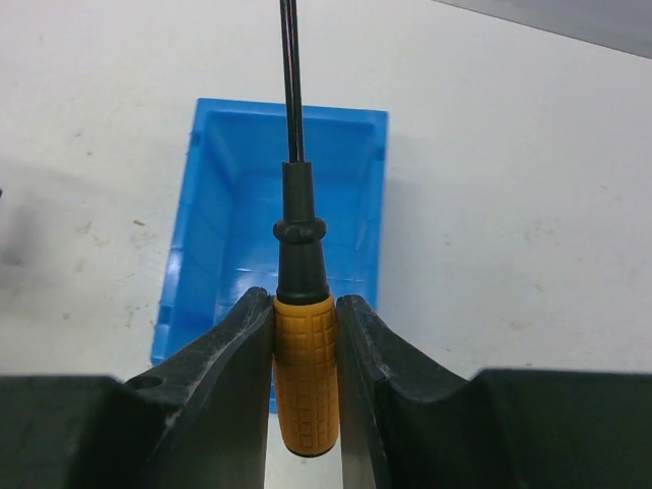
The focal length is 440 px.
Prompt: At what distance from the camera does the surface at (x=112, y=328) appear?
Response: 40.9 centimeters.

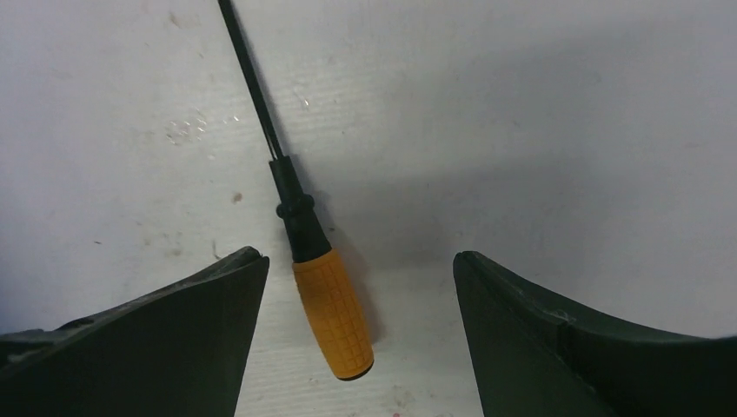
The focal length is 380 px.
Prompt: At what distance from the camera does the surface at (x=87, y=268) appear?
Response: 17.8 centimeters.

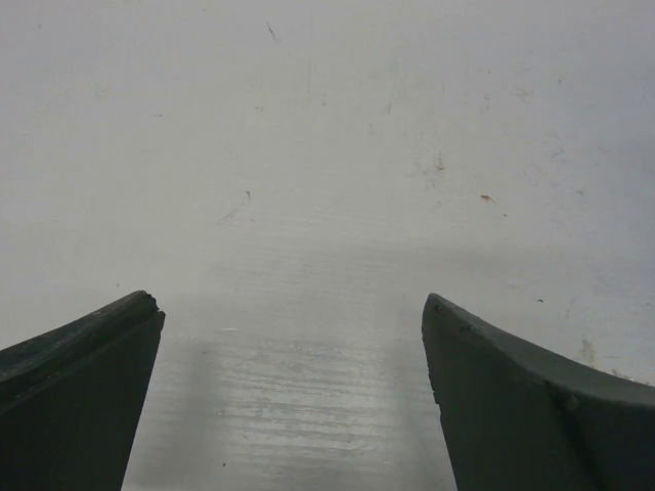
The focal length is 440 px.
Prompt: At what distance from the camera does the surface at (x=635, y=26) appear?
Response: 27.5 centimeters.

